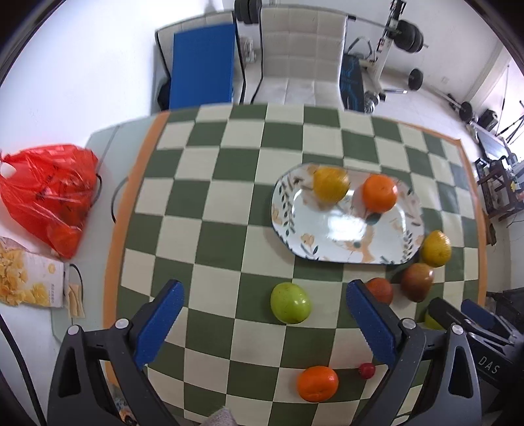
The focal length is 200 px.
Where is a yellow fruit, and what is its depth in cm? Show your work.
Position in the image: (331, 184)
Endpoints: (330, 204), (331, 166)
Span in pixels = √((331 - 330)² + (204 - 166)²) = 38 px
Physical span ≈ 5.6 cm
Distance = focal length · physical span / span in pixels = 200 · 5.6 / 38 = 29.5 cm
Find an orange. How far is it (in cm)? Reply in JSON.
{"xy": [380, 192], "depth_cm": 26.7}
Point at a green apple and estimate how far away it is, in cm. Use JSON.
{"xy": [290, 307], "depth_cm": 24.0}
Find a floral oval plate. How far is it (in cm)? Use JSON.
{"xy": [331, 226], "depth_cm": 30.5}
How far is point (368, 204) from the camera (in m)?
0.287
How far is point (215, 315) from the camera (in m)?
0.286
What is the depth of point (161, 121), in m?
0.408
